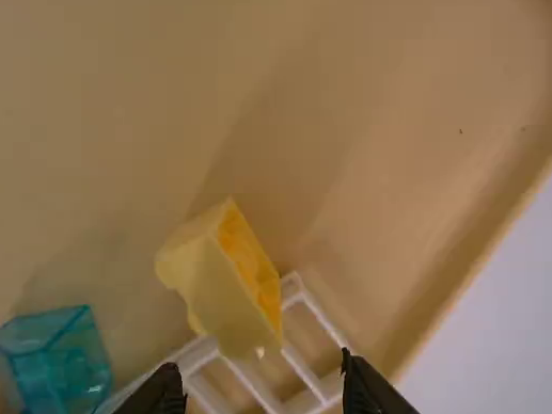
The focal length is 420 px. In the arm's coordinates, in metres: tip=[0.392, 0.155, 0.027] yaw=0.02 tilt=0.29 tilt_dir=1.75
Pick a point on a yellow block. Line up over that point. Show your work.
Yellow block: at (221, 275)
Spot straight below the gripper: (269, 313)
Gap right in the picture ≈ -0.008 m
Gap up in the picture ≈ 0.025 m
Picture right, in the arm's axes = (cos(yaw), sin(yaw)) = (cos(0.02), sin(0.02)) = (1.000, 0.020)
Picture up, in the arm's axes = (-sin(yaw), cos(yaw)) = (-0.020, 1.000)
Move = gap right × picture right + gap up × picture up = -0.008 × (1.000, 0.020) + 0.025 × (-0.020, 1.000) = (-0.009, 0.025) m
New position = tip + move = (0.392, 0.155) + (-0.009, 0.025) = (0.383, 0.180) m
Length of the move = √((-0.009)² + 0.025²) = 0.027 m
Lined up already (within 0.02 m)? 0.027 ≥ 0.02, so no
